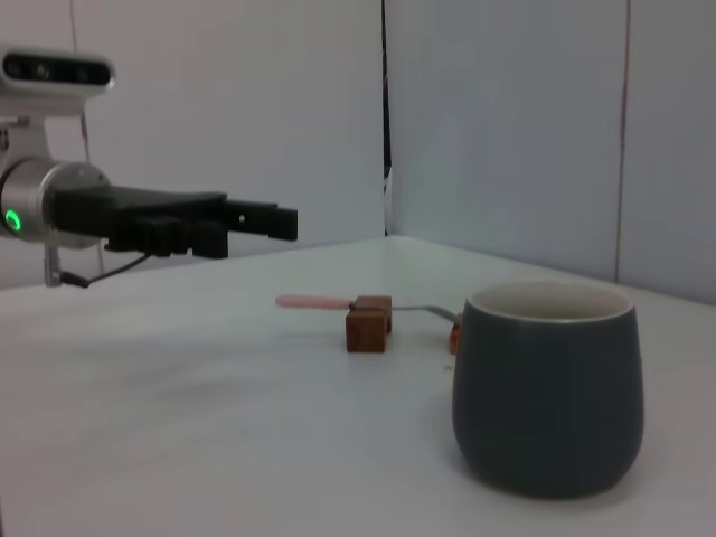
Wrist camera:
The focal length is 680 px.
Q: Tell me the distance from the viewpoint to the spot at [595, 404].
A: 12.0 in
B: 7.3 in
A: A: 12.0 in
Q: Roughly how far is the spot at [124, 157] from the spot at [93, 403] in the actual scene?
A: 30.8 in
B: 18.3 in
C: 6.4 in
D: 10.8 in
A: B: 18.3 in
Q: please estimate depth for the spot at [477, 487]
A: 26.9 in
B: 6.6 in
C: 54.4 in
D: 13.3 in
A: D: 13.3 in
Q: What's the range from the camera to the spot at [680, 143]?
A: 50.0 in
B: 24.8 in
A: B: 24.8 in
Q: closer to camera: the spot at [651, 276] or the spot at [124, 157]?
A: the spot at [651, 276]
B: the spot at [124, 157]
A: A: the spot at [651, 276]
